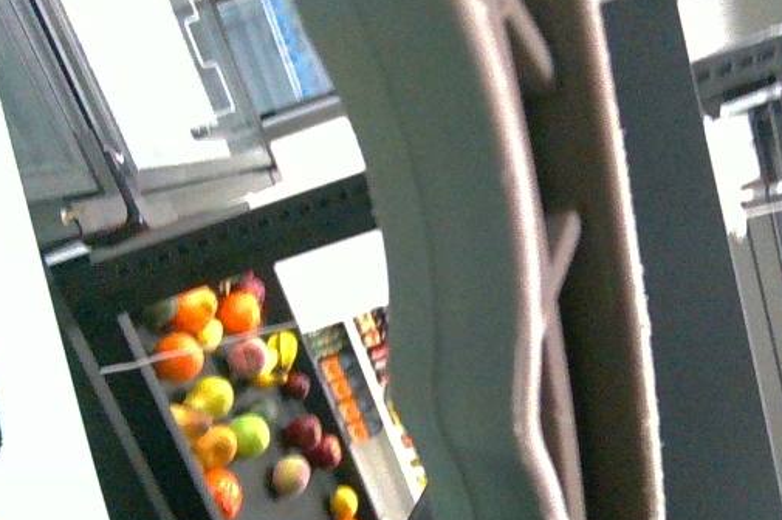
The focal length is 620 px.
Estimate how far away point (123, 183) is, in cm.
75.8
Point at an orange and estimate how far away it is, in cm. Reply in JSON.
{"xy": [177, 369], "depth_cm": 98.0}
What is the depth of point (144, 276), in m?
0.721
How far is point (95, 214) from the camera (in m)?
0.669
